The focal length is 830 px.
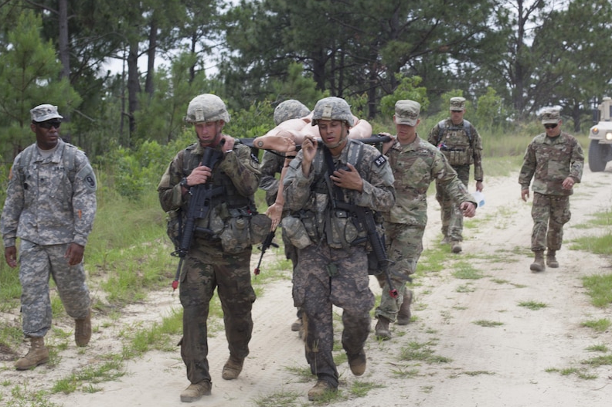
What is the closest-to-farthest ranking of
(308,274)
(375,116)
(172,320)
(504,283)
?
(308,274)
(172,320)
(504,283)
(375,116)

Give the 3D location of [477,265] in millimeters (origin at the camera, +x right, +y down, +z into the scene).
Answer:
(1905, 685, 9127)

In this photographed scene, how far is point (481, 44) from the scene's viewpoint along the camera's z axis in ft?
78.2

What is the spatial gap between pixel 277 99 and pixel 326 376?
15254 millimetres

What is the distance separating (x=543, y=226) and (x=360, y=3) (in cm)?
1572

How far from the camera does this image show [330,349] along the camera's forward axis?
16.5 feet

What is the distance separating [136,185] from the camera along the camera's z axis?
443 inches

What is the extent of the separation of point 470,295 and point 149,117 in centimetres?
961

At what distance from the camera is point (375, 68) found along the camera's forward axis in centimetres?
2449

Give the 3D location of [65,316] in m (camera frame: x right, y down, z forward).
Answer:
(-1.97, 0.92, 6.88)

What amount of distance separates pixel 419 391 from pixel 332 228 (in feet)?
3.82

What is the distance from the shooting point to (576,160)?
8.57 meters

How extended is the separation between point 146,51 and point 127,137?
4.01m

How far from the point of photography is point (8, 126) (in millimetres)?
10490

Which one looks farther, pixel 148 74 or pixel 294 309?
pixel 148 74

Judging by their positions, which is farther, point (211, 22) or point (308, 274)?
point (211, 22)

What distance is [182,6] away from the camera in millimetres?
15761

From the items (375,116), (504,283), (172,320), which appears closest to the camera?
(172,320)

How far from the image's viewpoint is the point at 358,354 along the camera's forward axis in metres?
5.17

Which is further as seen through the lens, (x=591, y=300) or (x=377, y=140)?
(x=591, y=300)

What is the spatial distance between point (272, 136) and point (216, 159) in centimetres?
44

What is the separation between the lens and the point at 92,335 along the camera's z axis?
645 centimetres

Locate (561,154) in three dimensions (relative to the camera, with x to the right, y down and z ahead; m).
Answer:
(2.70, -0.52, 8.64)
